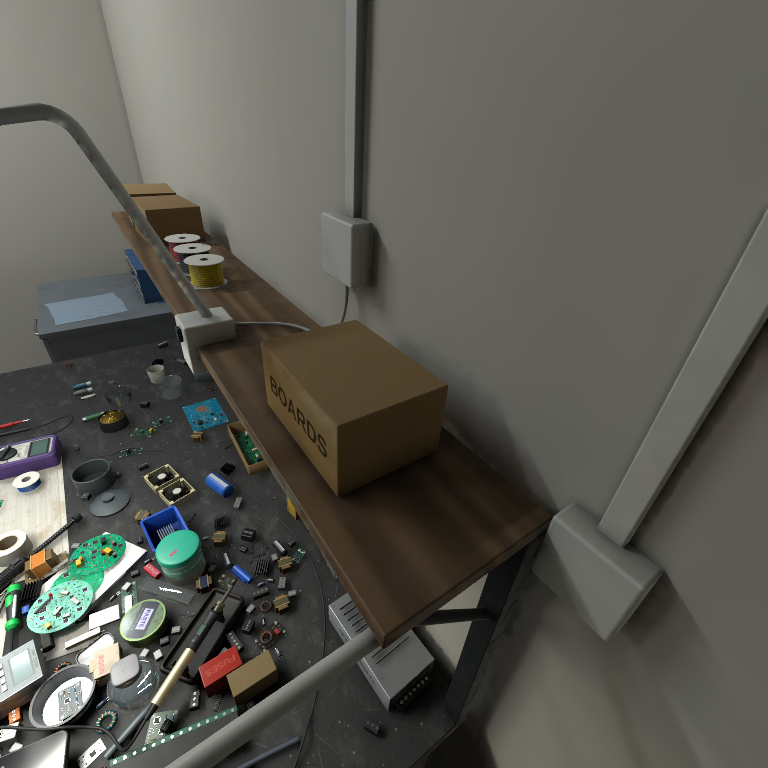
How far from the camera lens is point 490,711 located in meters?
0.642

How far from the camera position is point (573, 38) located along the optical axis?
287mm

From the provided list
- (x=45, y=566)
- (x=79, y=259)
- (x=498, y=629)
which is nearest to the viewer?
(x=498, y=629)

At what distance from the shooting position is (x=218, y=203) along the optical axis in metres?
1.084

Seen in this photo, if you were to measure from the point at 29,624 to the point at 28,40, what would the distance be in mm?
2096

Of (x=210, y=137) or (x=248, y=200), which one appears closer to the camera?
(x=248, y=200)

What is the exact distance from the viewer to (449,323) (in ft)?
1.554

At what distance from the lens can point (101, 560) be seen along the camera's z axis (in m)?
0.820

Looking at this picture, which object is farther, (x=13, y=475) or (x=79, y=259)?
(x=79, y=259)

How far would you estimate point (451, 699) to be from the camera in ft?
2.068

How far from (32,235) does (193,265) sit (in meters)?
1.687

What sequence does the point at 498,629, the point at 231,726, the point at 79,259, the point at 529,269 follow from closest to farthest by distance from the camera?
the point at 231,726 < the point at 529,269 < the point at 498,629 < the point at 79,259

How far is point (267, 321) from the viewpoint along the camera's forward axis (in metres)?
0.721

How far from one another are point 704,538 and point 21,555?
112.1cm

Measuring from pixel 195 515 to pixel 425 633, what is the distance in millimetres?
565

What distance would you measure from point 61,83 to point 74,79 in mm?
53

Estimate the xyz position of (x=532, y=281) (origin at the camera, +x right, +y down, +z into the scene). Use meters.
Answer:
(0.133, -0.092, 0.368)

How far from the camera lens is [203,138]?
40.82 inches

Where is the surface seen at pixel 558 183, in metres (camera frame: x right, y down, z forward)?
(0.138, -0.158, 0.324)

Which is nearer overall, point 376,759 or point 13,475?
point 376,759

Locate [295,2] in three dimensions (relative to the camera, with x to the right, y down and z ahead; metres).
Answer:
(-0.118, -0.510, 0.549)

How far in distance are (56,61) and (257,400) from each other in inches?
82.21

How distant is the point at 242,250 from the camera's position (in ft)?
3.370
